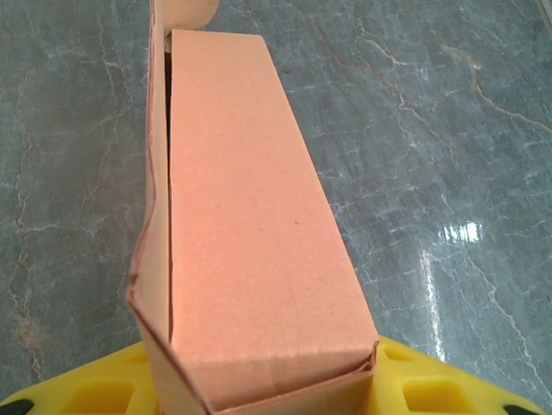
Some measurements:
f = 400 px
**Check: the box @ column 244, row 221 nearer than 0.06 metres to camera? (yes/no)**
no

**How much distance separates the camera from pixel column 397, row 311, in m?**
around 0.220 metres

